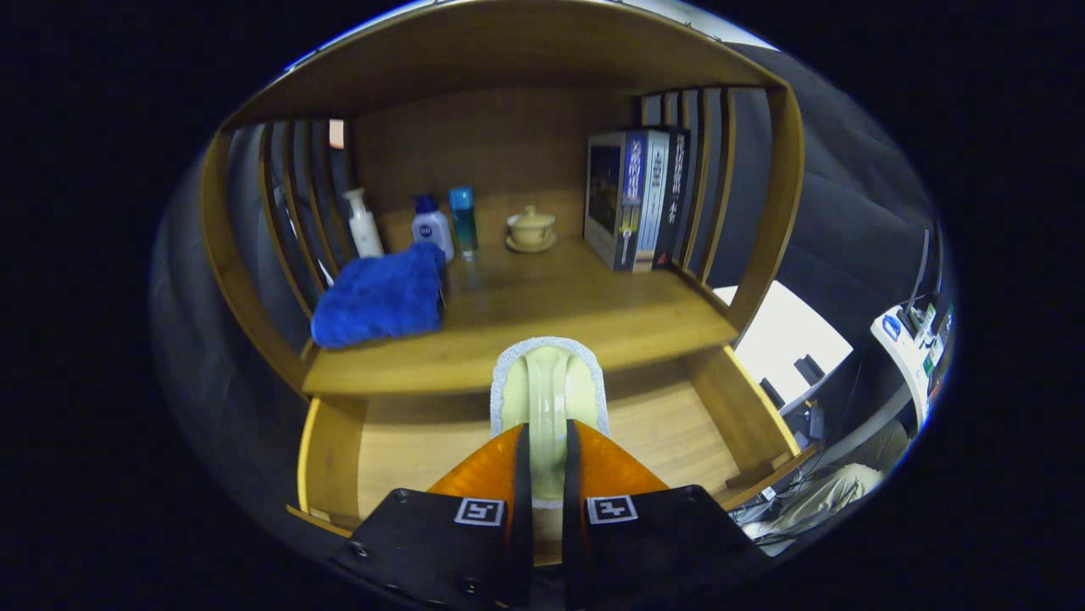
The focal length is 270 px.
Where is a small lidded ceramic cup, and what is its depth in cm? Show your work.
Pixel: (531, 227)
Edge pixels: (506, 229), (554, 229)
Size in pixels = 554 - 506 = 48 px
Actual size ≈ 8.2 cm
Depth = focal length × actual size / size in pixels = 270 × 8.2 / 48 = 46.1 cm
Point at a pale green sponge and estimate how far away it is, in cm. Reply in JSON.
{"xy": [549, 395], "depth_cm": 13.8}
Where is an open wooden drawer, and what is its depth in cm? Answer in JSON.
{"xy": [407, 450], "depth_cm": 26.5}
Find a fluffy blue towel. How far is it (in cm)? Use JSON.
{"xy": [381, 295], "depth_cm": 26.7}
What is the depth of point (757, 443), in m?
0.200
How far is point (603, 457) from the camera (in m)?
0.097
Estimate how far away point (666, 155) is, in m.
0.290
